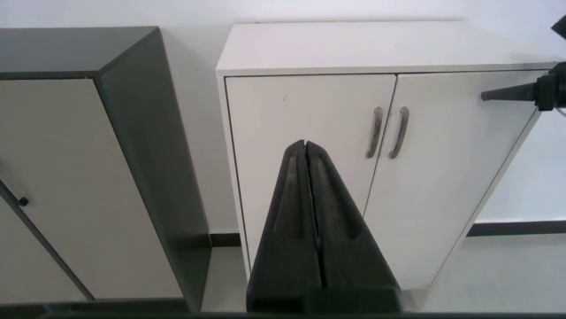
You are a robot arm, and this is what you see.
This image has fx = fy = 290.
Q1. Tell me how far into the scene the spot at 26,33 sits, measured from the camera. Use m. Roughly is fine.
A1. 0.56

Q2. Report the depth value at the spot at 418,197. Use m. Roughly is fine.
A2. 0.64

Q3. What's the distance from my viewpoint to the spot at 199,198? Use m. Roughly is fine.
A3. 0.87

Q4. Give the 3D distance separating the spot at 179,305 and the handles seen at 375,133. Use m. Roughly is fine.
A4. 0.70

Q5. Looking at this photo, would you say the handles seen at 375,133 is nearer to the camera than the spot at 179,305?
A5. yes

